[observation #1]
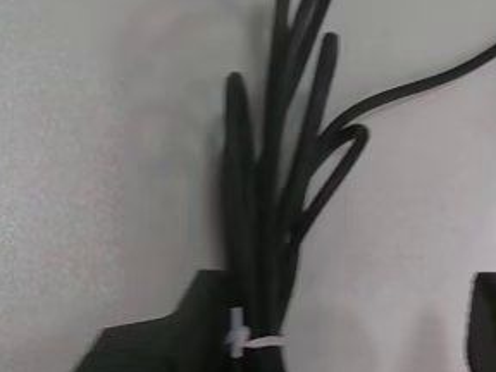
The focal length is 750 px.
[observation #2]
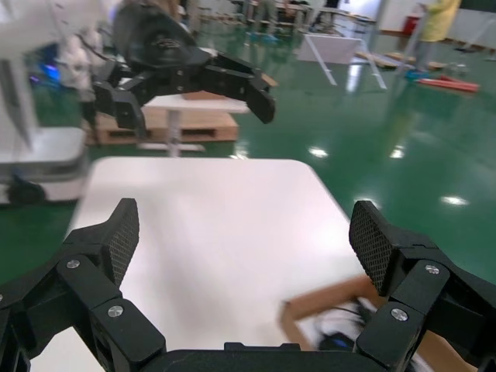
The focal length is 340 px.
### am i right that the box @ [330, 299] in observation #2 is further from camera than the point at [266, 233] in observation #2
no

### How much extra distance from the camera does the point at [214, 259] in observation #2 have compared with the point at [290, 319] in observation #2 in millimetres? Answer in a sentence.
The range offset of the point at [214, 259] in observation #2 beyond the point at [290, 319] in observation #2 is 127mm.

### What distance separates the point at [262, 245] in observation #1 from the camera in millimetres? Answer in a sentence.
From the look of it, the point at [262, 245] in observation #1 is 172mm from the camera.

